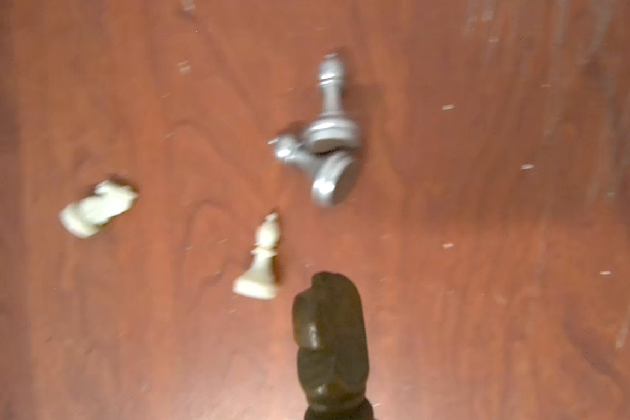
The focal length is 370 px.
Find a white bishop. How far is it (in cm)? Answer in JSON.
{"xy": [260, 260], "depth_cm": 17.7}
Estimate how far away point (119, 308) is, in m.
0.199
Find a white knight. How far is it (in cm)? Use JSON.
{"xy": [98, 206], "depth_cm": 19.3}
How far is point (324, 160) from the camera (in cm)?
16.0
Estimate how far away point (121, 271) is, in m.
0.197
